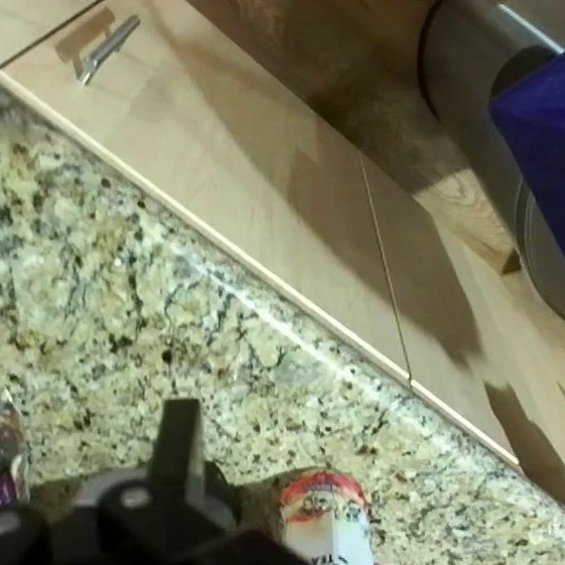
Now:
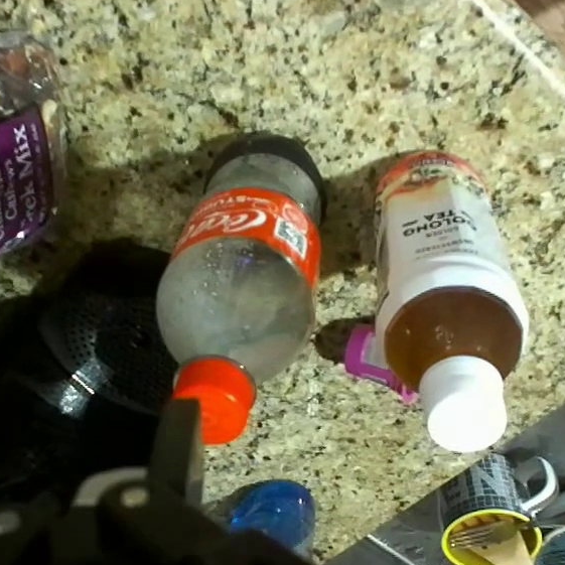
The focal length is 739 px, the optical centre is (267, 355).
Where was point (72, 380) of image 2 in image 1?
out of view
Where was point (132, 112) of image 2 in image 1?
[82, 443]
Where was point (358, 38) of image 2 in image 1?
[259, 401]
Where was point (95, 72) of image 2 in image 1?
[51, 419]
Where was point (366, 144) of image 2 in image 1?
[270, 463]
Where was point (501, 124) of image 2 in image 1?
[373, 451]
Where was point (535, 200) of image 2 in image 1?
[405, 497]
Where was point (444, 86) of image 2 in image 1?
[328, 428]
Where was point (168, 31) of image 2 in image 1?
[110, 396]
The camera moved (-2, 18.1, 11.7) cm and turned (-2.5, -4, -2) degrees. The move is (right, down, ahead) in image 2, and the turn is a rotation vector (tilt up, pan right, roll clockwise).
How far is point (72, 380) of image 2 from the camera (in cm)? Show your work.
In image 1: out of view, so can't triangulate
Depth by eye ≈ 51.4 cm
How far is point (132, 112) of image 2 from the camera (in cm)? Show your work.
In image 1: (82, 443)
Lens distortion: small
With the camera's turn undone = (82, 443) rotated by (2.5, 4, 2) degrees = (134, 404)
Shift in y = 404 − 112 = 292 px
Pixels from centre = 404 − 355 = 49 px
Depth = (focal length × move down − pixels from centre × move ahead) / shift = (739 × 18.1 − 49 × 11.7) / 292 = (13375.9 − 573.3) / 292 = 12802.6 / 292 = 43.8 cm
